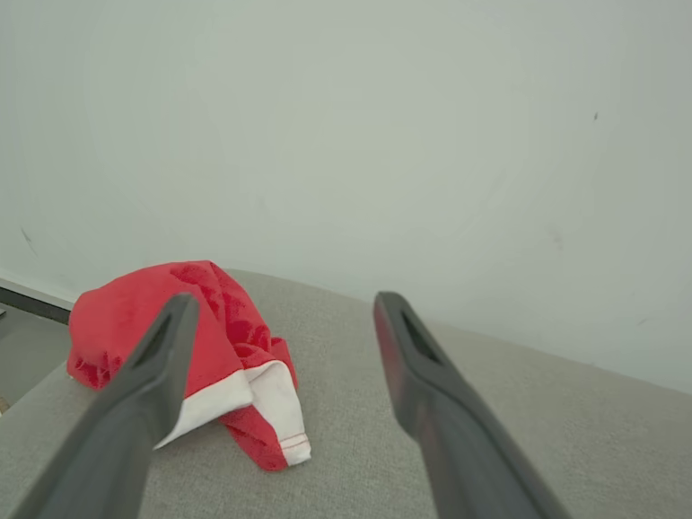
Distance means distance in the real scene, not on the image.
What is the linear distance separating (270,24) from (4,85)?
0.481 meters

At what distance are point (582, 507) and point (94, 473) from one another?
0.327 meters

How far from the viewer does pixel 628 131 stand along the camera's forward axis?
586 millimetres

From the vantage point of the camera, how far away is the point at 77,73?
630 millimetres

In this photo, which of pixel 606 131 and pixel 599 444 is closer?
pixel 599 444

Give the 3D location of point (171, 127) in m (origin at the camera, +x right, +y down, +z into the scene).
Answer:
(-0.268, -0.204, 0.647)

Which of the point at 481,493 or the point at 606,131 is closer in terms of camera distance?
the point at 481,493

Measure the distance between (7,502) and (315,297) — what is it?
32.3 cm

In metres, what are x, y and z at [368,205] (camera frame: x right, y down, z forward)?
(0.030, -0.079, 0.658)

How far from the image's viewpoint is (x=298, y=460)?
26.8 centimetres

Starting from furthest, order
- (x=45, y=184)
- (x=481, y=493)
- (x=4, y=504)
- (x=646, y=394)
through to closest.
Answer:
1. (x=45, y=184)
2. (x=646, y=394)
3. (x=4, y=504)
4. (x=481, y=493)

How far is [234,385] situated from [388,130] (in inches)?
17.69

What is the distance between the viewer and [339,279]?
27.93 inches

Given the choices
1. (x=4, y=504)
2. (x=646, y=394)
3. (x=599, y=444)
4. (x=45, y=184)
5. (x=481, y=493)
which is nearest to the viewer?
(x=481, y=493)

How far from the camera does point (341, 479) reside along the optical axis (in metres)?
0.275

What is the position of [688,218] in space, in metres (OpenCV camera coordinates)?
(0.429, -0.052, 0.620)

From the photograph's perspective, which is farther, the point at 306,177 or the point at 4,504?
the point at 306,177

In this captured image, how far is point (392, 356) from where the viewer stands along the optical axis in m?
0.091

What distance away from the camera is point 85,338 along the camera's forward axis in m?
0.258

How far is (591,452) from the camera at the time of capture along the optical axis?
353mm

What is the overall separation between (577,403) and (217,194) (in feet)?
1.731

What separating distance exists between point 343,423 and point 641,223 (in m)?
0.516

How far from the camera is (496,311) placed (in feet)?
2.285
